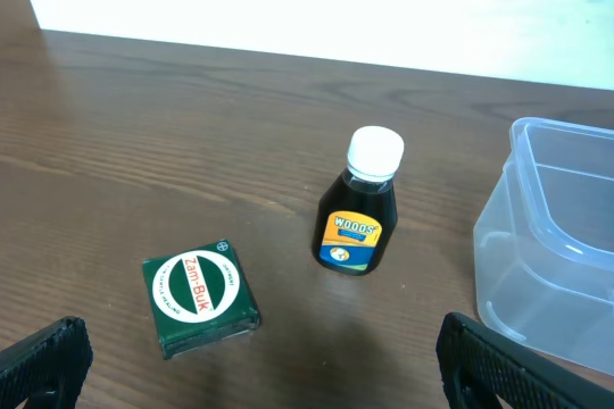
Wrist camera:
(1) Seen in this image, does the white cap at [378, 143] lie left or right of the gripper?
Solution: right
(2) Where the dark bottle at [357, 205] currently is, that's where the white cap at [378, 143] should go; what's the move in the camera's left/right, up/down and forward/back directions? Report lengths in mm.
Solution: 6 to the left, 36 down, 21 forward
